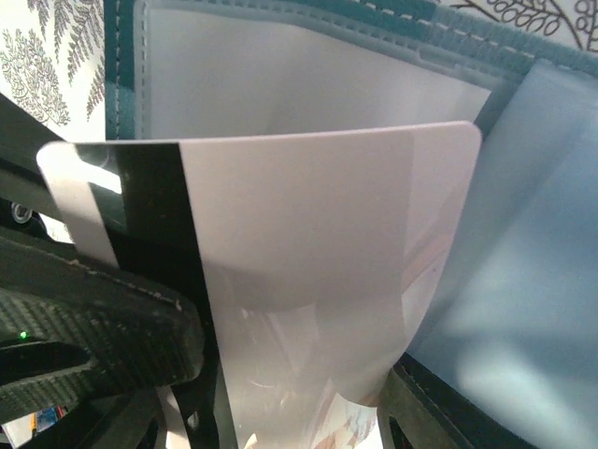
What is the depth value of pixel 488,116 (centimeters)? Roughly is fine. Somewhere near 8 centimeters.
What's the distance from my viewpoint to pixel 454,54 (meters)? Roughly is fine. Estimated at 0.08 meters.
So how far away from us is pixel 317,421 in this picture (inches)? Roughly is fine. I'd say 3 inches.
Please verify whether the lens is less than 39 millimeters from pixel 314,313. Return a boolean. false
